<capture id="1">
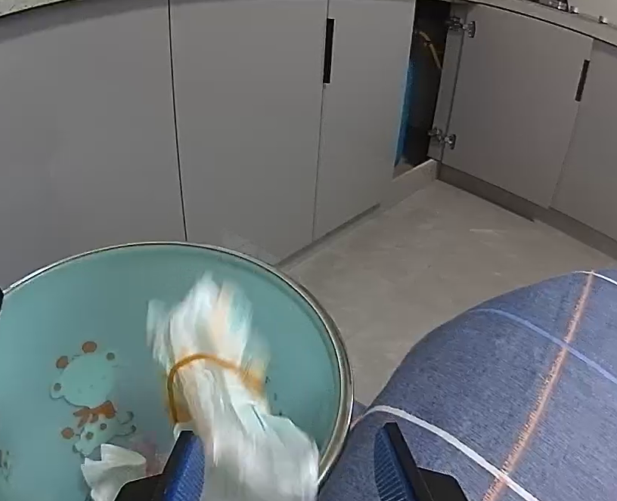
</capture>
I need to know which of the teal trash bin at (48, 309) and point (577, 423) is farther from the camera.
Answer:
the teal trash bin at (48, 309)
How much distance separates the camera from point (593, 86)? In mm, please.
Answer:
1277 mm
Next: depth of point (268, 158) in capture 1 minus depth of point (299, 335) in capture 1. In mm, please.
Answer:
702 mm
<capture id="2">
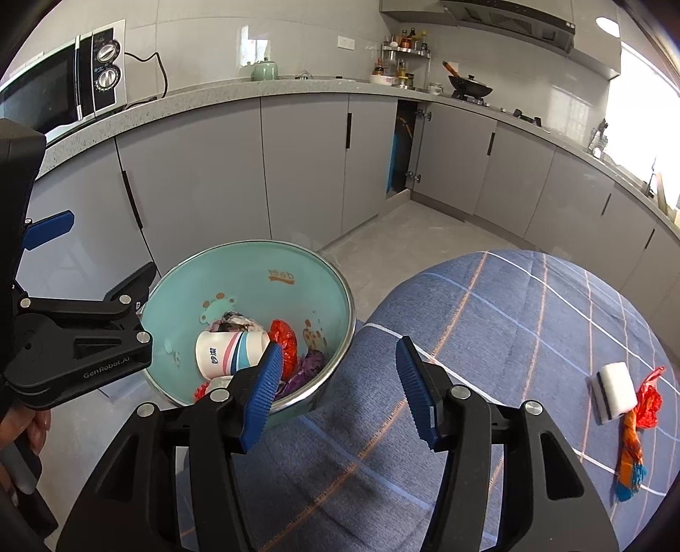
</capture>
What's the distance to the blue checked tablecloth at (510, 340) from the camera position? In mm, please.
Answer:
195 mm
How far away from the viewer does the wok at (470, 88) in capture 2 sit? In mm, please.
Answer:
1194 mm
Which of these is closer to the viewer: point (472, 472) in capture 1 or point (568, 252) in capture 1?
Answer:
point (472, 472) in capture 1
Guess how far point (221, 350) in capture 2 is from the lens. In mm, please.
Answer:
289 mm
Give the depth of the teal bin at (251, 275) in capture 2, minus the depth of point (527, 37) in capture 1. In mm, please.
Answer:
-1014 mm
